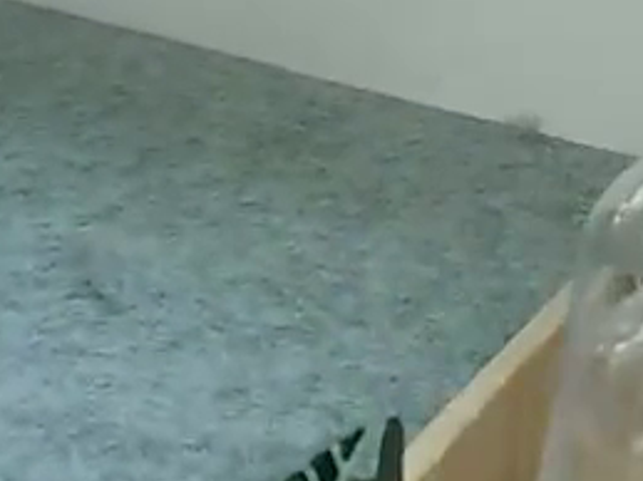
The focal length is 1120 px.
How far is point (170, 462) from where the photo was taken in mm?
247

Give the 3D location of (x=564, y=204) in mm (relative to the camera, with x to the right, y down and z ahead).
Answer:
(81, -12, 369)

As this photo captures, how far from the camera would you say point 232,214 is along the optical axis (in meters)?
0.361

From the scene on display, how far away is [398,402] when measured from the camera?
265mm

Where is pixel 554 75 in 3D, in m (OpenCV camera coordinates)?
(0.089, -0.064, 0.423)

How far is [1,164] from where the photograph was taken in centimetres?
39.5

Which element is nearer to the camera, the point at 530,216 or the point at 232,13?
the point at 530,216

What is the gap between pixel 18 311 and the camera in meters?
0.307

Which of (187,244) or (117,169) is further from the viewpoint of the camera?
(117,169)

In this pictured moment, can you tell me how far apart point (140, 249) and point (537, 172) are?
142mm

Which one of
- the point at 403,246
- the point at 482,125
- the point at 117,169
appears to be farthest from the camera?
the point at 482,125

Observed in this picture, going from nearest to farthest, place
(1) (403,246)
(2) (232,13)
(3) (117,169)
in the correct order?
(1) (403,246), (3) (117,169), (2) (232,13)

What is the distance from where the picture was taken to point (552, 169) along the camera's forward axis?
0.397 m

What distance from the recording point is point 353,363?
0.282 meters

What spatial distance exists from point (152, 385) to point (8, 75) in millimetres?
245

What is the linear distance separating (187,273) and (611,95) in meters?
0.181

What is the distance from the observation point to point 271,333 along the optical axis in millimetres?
295

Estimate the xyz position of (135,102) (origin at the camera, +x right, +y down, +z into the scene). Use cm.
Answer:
(-7.1, -5.3, 45.2)

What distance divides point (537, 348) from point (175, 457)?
85 millimetres

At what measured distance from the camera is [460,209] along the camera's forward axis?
0.364 metres

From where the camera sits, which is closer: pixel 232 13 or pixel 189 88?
pixel 189 88

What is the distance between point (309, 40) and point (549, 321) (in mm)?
296

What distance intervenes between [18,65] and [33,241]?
16.9 cm
